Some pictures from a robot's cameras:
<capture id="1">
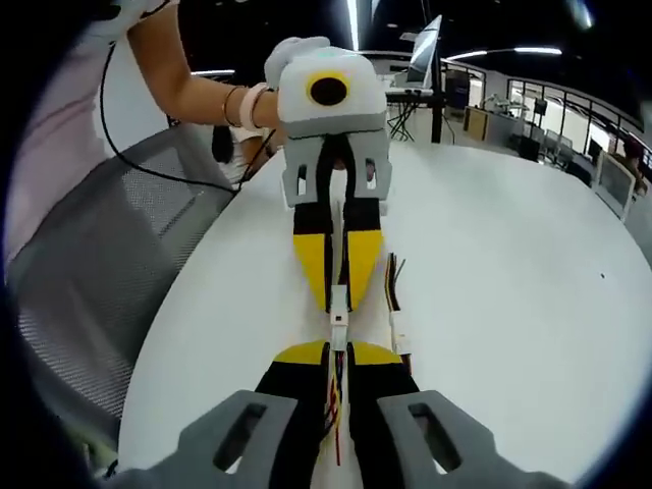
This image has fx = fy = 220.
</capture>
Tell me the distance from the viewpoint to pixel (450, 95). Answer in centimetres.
368.9 centimetres.
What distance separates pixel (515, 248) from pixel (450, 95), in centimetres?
581.4 centimetres.
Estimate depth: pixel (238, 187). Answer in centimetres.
36.3 centimetres.
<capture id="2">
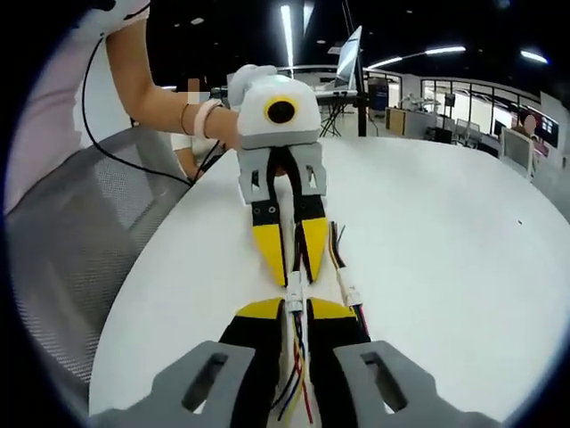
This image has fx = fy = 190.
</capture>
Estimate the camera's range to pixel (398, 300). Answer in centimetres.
11.5 centimetres.
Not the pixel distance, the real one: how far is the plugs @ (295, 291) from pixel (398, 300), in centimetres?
7.9 centimetres.
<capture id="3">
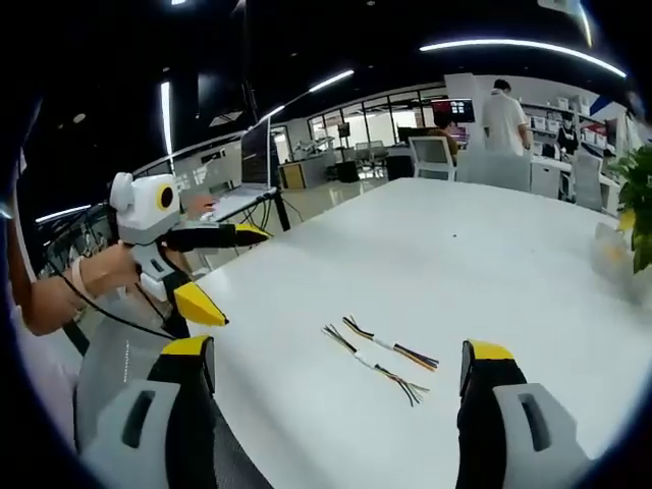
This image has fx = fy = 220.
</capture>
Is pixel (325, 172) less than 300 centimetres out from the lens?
No.
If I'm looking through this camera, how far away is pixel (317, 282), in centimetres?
43.6 centimetres.
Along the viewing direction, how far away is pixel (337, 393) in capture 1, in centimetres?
10.5 centimetres.
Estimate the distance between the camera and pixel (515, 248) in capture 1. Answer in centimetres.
18.8 centimetres.
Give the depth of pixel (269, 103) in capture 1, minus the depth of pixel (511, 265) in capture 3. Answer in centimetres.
-13.7 centimetres.
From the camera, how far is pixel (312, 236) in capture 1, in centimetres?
13.2 centimetres.
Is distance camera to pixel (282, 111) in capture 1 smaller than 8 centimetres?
No.
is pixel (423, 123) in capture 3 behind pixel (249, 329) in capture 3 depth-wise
Yes.
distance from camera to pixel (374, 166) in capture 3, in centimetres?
487.3 centimetres.
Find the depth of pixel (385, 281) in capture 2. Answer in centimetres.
13.1 centimetres.
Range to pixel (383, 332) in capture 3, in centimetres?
29.0 centimetres.
